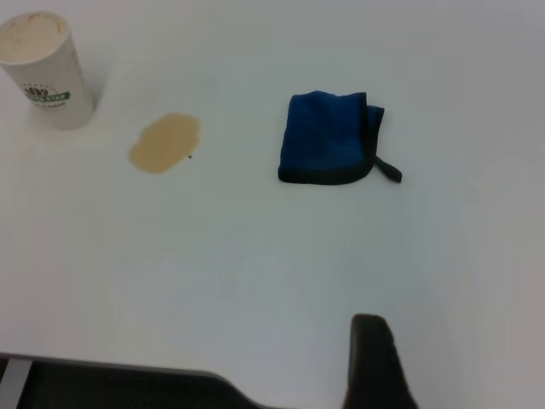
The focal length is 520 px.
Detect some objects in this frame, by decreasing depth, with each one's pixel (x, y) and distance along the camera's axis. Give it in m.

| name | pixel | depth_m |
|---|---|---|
| blue cloth | [329, 139] | 0.590 |
| white paper cup | [37, 51] | 0.561 |

